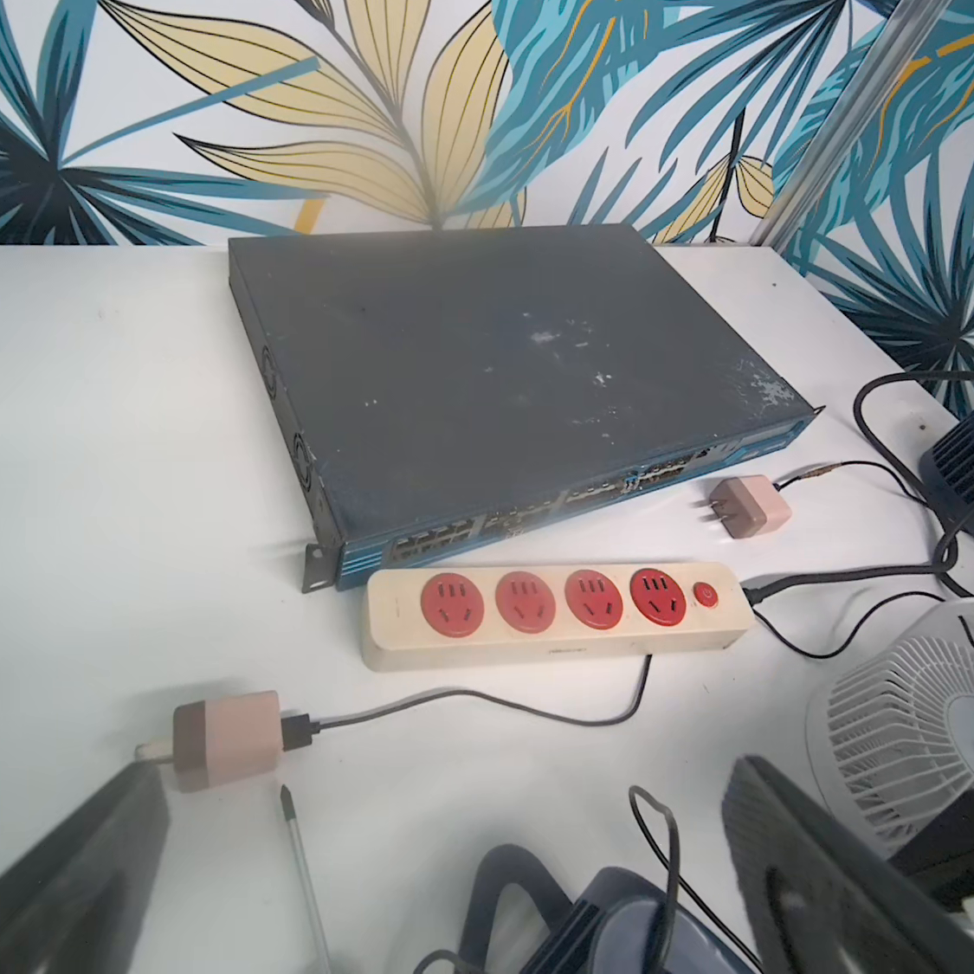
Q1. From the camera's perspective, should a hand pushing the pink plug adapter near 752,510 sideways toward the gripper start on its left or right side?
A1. Right.

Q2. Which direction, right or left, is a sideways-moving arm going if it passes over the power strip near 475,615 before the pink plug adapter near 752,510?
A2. Right.

